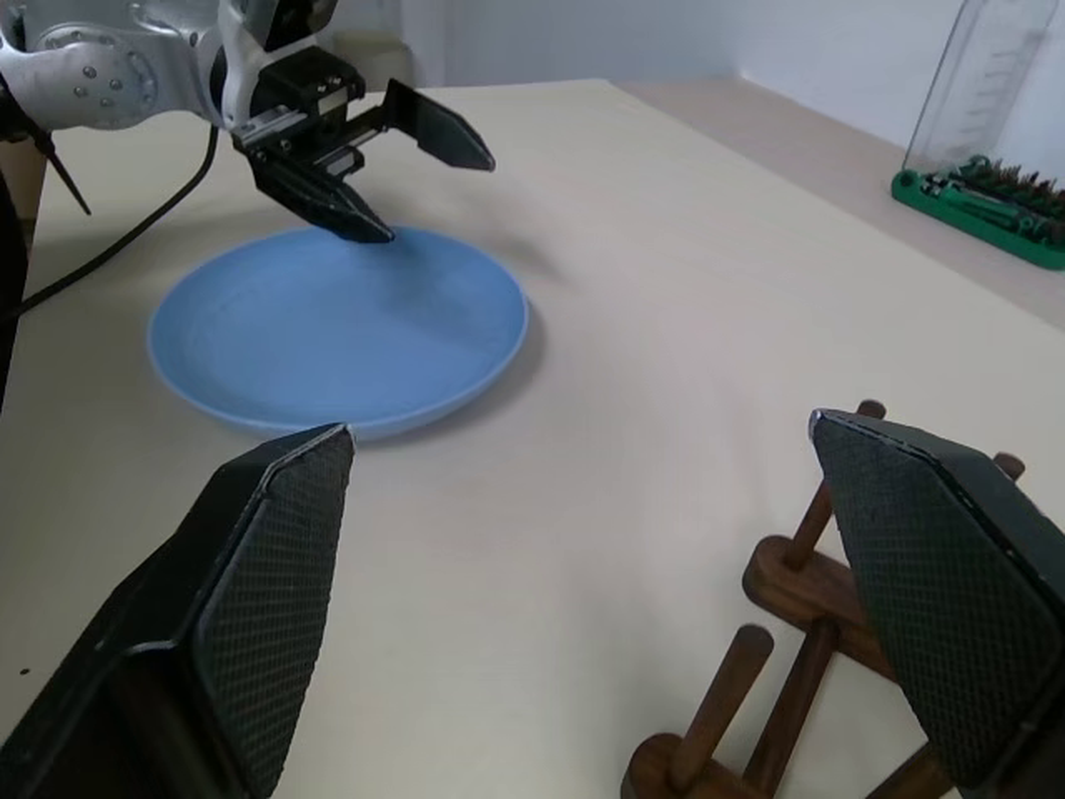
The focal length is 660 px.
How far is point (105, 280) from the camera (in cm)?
40.9
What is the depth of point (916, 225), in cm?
57.2
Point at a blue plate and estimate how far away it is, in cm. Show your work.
Pixel: (308, 328)
Endpoints: (148, 334), (525, 334)
Span in the image = 525 - 148 = 377 px
Physical span: about 19.3 cm
Depth = focal length * physical span / span in the image = 660 * 19.3 / 377 = 33.8 cm
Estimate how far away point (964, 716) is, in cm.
6.8
